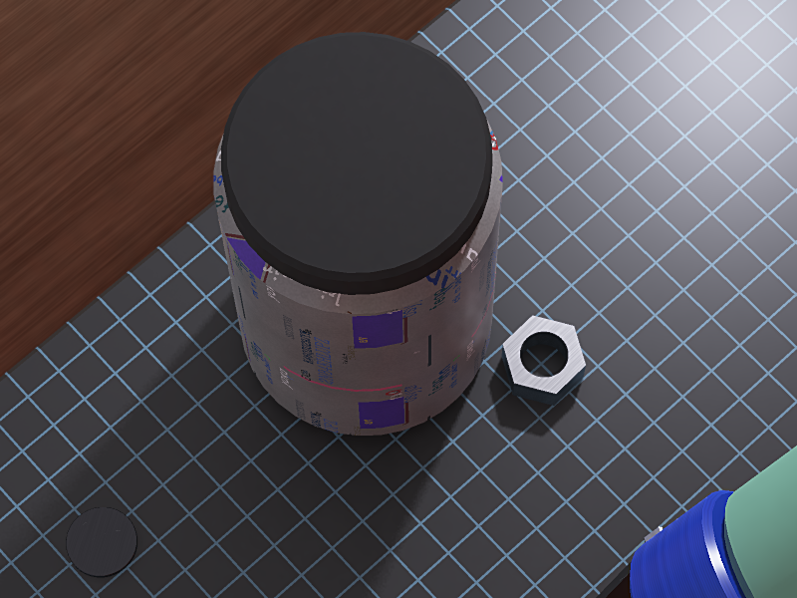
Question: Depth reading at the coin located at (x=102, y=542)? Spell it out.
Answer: eight hundred seventy-three millimetres

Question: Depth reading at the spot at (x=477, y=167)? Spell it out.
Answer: seven hundred sixty-one millimetres

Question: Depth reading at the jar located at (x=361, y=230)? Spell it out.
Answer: seven hundred fifty-four millimetres

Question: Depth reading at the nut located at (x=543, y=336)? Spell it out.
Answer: eight hundred ninety-one millimetres

